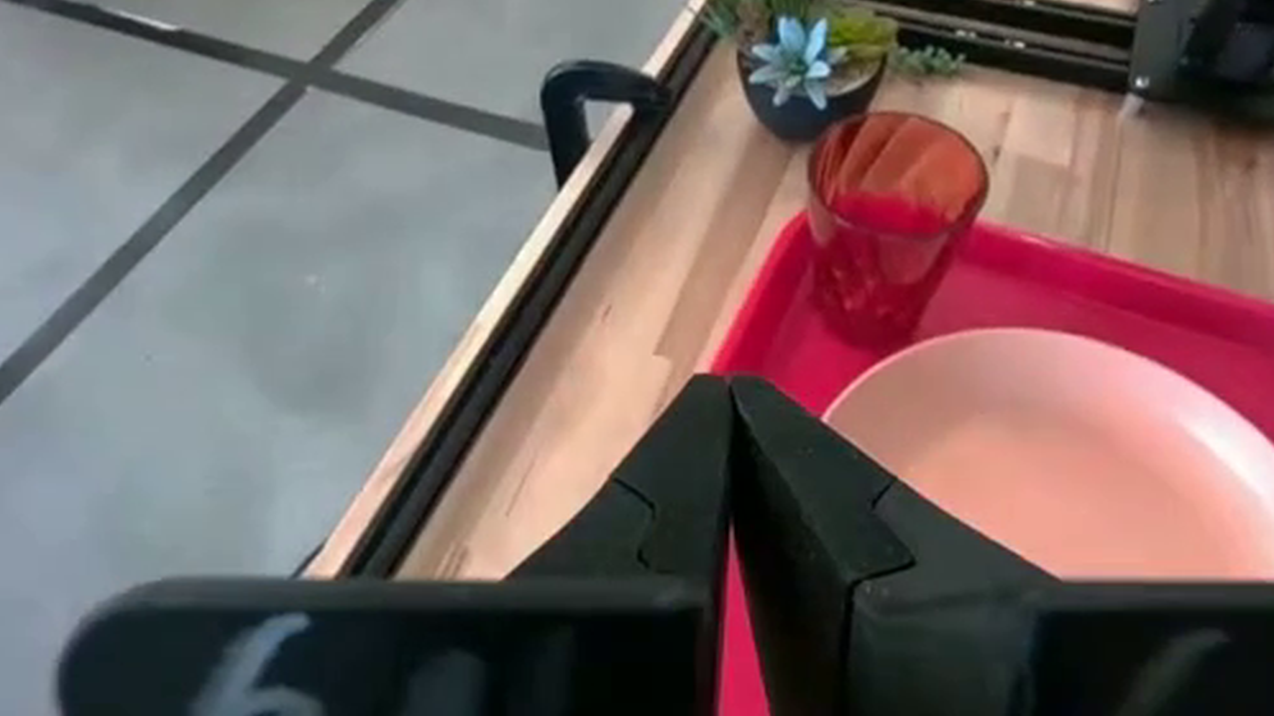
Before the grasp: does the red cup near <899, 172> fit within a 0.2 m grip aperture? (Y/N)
Y.

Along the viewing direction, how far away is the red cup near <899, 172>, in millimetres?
452 mm.

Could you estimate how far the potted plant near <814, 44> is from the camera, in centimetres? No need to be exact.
52 cm.

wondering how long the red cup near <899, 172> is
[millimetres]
129 mm.

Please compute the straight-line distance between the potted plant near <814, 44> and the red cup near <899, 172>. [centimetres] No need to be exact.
12 cm.

